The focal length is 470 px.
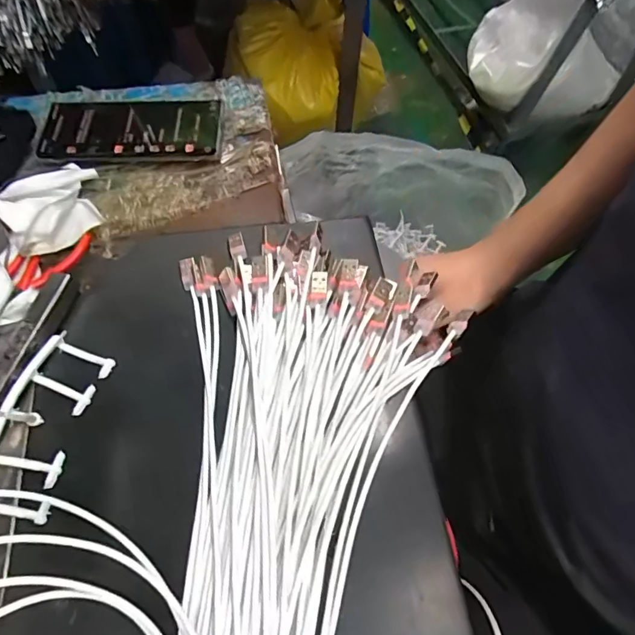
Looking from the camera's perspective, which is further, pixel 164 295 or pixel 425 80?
pixel 425 80

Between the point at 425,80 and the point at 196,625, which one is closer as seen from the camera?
the point at 196,625

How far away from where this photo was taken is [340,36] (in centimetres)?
91.4

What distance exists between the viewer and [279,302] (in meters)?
0.334

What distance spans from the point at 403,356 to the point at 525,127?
142.9 cm

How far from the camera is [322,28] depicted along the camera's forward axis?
91.1cm

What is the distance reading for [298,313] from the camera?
1.089 feet

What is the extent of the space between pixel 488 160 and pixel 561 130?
104.4 centimetres

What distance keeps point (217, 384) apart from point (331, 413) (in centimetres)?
8.1

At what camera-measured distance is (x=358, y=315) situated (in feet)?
1.104

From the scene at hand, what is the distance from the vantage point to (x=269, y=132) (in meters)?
0.438

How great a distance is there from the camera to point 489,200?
2.606ft

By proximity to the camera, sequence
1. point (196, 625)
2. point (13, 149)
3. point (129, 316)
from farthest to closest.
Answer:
1. point (13, 149)
2. point (129, 316)
3. point (196, 625)

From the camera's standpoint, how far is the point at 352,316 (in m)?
0.334

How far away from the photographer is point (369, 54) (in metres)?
0.992

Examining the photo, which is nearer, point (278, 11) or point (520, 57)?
point (278, 11)

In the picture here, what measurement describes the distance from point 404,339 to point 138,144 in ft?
0.928

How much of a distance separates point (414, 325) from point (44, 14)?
2.081ft

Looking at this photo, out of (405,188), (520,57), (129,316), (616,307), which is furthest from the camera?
(520,57)

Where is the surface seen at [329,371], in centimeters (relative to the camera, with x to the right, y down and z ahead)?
(0.8, 3.7, 32.1)

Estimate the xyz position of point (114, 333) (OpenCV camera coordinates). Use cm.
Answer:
(-14.7, 1.1, 33.5)

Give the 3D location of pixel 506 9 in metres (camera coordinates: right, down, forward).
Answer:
(0.538, -0.881, 1.358)

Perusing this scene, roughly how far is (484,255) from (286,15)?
75.7 centimetres
